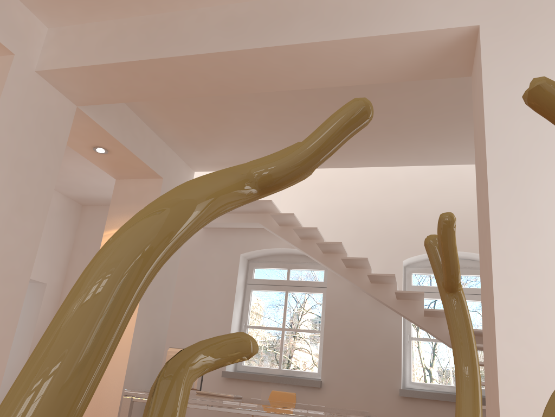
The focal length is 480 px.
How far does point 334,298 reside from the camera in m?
6.41

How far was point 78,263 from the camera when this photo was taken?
773 centimetres

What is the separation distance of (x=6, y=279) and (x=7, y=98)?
4.23 ft

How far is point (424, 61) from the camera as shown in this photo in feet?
10.2

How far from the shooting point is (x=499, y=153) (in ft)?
8.12

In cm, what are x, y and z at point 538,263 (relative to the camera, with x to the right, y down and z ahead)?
(122, 25, 224)

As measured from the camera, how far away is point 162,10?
3.49 m

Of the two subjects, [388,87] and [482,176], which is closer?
[482,176]

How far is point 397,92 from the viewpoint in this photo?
13.6ft

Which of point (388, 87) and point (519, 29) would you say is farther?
point (388, 87)

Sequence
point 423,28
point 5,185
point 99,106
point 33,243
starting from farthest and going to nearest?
point 99,106 → point 33,243 → point 5,185 → point 423,28

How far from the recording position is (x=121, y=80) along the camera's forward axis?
12.1 ft

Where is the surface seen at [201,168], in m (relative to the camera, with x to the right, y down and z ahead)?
(-0.97, -0.51, 6.12)

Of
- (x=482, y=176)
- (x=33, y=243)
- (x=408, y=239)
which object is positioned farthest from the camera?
(x=408, y=239)

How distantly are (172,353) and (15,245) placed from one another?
2018 mm

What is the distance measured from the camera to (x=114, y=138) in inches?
183

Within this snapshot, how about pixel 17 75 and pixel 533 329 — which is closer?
pixel 533 329

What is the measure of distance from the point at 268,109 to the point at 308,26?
1572 mm

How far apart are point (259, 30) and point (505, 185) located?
1.84m

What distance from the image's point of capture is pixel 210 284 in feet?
22.9

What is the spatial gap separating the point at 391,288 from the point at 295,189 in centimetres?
222

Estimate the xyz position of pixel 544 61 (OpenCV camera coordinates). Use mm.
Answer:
(1436, -787, 2581)

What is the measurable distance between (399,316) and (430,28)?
4125 millimetres
